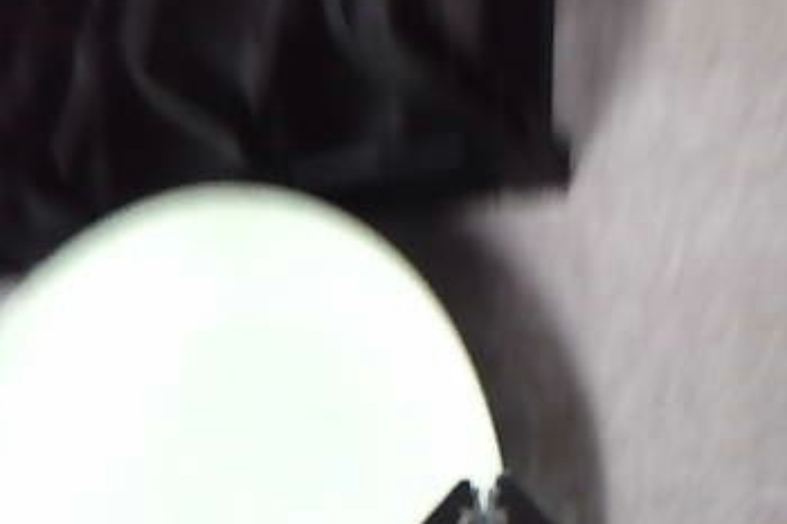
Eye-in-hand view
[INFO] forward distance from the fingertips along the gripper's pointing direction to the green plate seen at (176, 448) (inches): 5.2
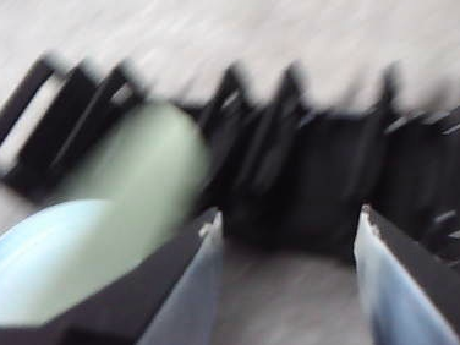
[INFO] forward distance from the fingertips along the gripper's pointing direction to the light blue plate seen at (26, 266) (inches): 9.3
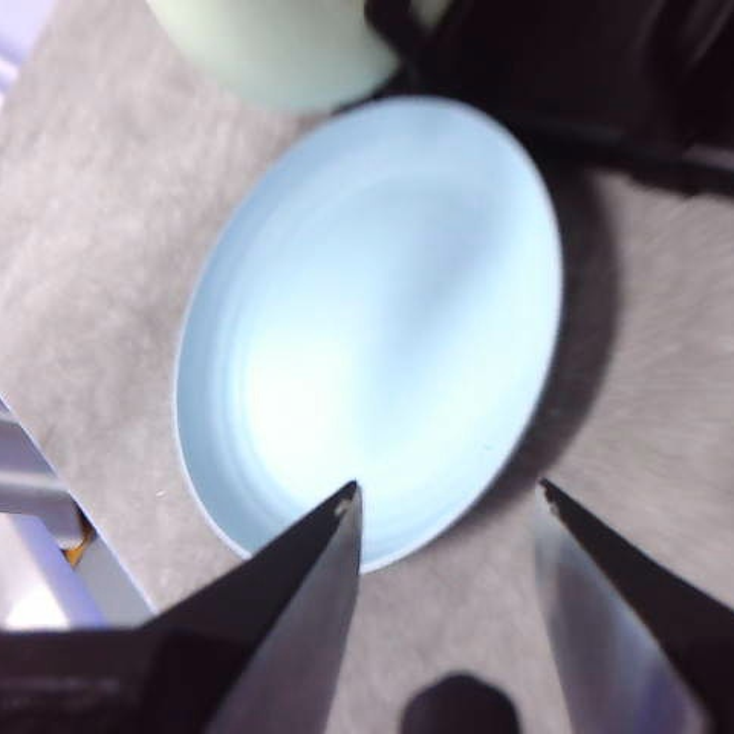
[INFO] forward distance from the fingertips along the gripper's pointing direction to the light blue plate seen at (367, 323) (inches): 7.0
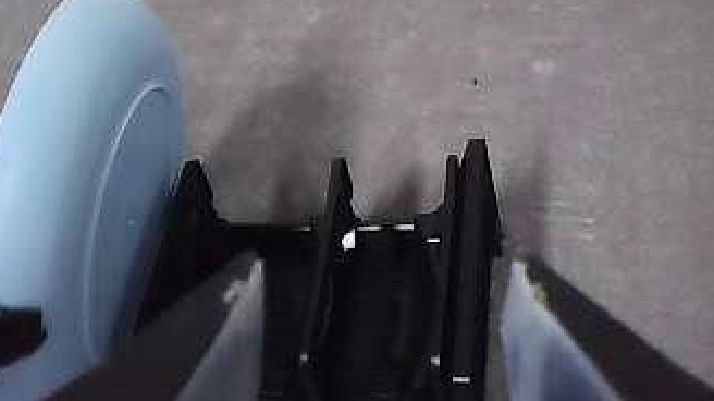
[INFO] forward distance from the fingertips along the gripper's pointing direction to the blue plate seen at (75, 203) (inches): 7.2
